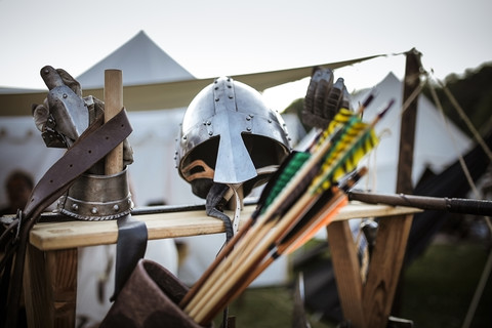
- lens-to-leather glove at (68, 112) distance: 88 cm
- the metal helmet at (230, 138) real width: 24 cm
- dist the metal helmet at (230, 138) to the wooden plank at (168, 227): 24 cm
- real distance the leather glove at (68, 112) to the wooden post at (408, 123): 129 cm
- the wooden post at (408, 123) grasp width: 5 cm
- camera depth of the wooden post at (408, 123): 175 cm
